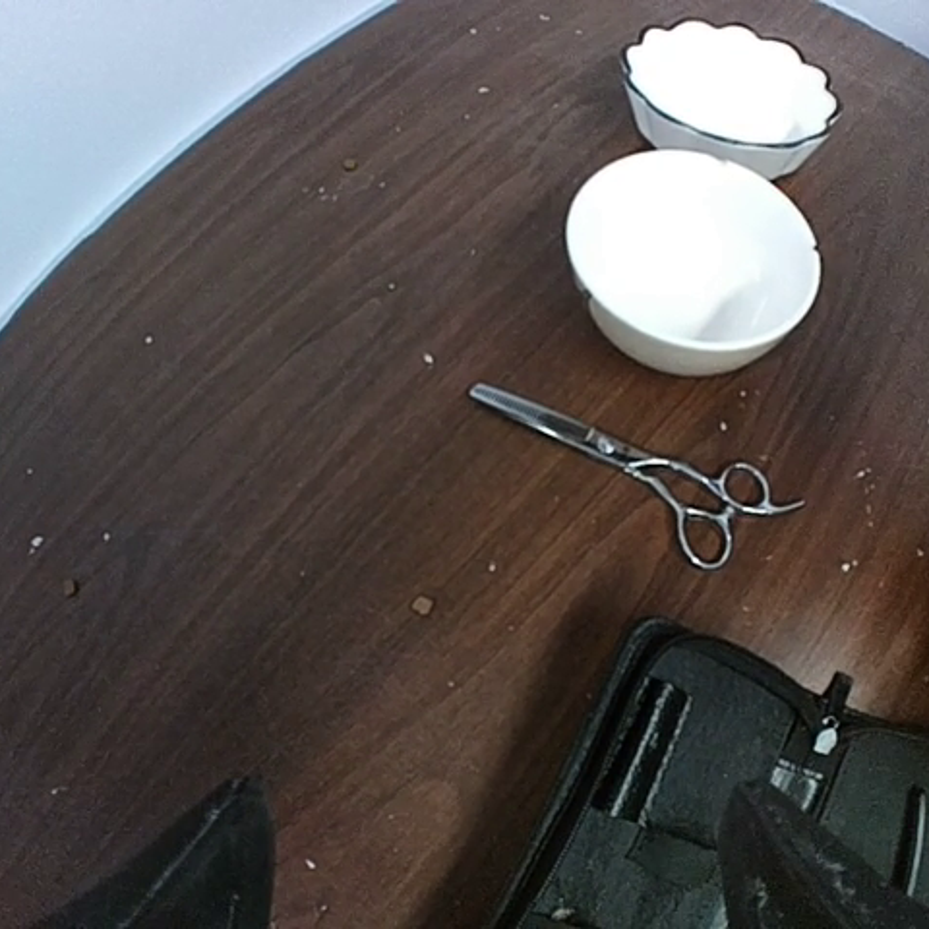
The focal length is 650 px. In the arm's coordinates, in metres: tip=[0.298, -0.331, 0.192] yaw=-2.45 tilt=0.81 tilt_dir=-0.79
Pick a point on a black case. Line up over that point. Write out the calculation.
Black case: pixel (726, 728)
Going straight down, the gripper lands at: (536, 765)
Gap right in the image ~ 0.078 m
Gap up in the image ~ 0.012 m
Image right, in the arm's axes = (cos(yaw), sin(yaw)) = (cos(-2.45), sin(-2.45)) = (-0.770, -0.638)
Image up, in the arm's axes = (-sin(yaw), cos(yaw)) = (0.638, -0.770)
Move = gap right * image right + gap up * image up = 0.078 * (-0.770, -0.638) + 0.012 * (0.638, -0.770) = (-0.052, -0.059) m
Target = tip + move = (0.298, -0.331) + (-0.052, -0.059) = (0.246, -0.390) m
Length of the move = sqrt((-0.052)**2 + (-0.059)**2) = 0.079 m
Lined up to begin with (within 0.02 m)? 0.079 >= 0.02, so no
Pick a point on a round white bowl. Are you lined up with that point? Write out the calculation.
Round white bowl: pixel (691, 260)
Going straight down, the gripper lands at: (536, 765)
Gap right in the image ~ 0.087 m
Gap up in the image ~ 0.243 m
Image right, in the arm's axes = (cos(yaw), sin(yaw)) = (cos(-2.45), sin(-2.45)) = (-0.770, -0.638)
Image up, in the arm's axes = (-sin(yaw), cos(yaw)) = (0.638, -0.770)
Move = gap right * image right + gap up * image up = 0.087 * (-0.770, -0.638) + 0.243 * (0.638, -0.770) = (0.088, -0.243) m
Target = tip + move = (0.298, -0.331) + (0.088, -0.243) = (0.386, -0.574) m
Length of the move = sqrt(0.088**2 + (-0.243)**2) = 0.258 m
Lined up (within 0.02 m)? 0.258 >= 0.02, so no
